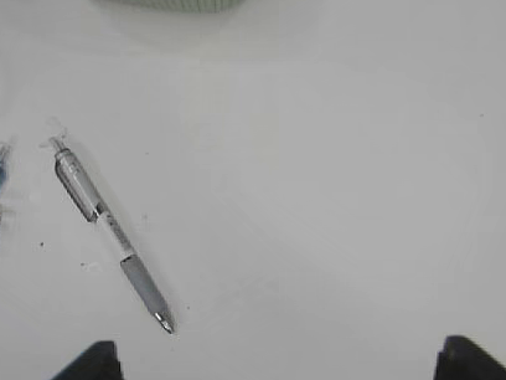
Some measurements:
Operator: left or right of the gripper, the blue-grey pen @ (71, 171)?
Robot: left
Operator: how far ahead along the gripper direction is the blue-grey pen @ (71, 171)
(Unit: centimetres)
Robot: 28.1 centimeters
